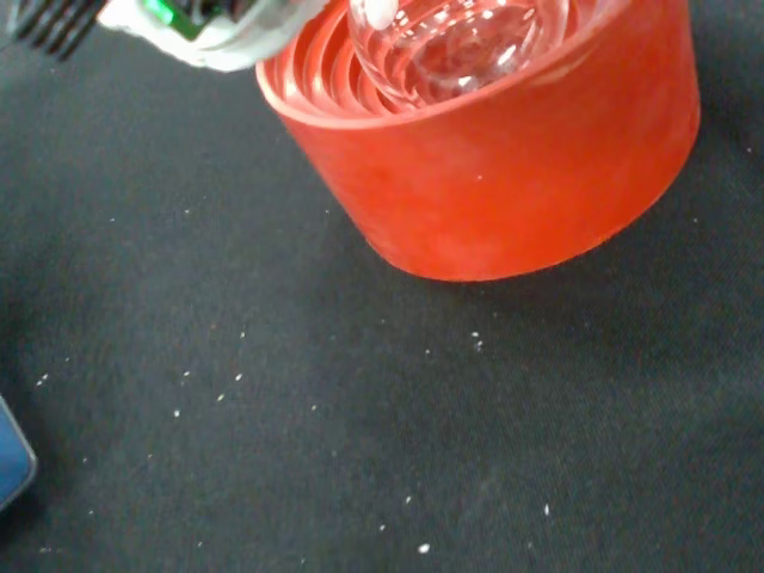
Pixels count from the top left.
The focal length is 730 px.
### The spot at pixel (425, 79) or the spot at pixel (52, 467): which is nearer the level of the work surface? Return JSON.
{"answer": "spot at pixel (52, 467)"}

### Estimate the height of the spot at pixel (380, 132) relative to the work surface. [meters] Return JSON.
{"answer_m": 0.047}

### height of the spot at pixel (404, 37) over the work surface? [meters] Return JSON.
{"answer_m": 0.041}

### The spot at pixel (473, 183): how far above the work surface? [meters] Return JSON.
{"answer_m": 0.030}

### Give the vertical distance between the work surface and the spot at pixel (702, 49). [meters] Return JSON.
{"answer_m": 0.000}

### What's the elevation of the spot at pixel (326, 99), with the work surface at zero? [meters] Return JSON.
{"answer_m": 0.038}

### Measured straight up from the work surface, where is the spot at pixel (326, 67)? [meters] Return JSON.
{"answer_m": 0.037}

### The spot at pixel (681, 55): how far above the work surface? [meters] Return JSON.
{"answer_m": 0.025}

